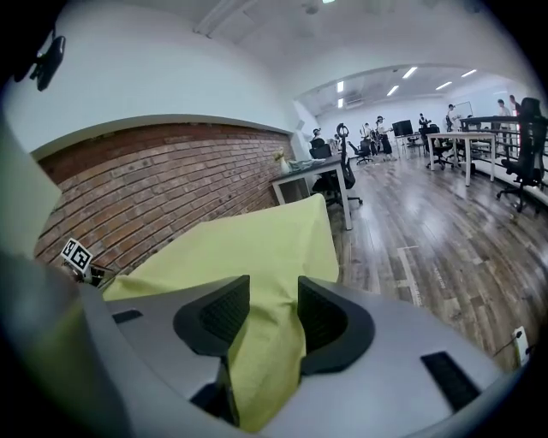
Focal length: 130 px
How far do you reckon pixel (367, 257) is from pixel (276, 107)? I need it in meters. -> 2.54 meters
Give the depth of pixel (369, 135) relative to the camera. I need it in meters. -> 3.86 meters
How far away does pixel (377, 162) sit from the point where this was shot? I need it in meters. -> 4.01 meters
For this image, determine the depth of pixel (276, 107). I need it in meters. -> 1.87 meters
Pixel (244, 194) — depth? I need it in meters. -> 1.20 meters
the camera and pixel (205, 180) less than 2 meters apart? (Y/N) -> Y
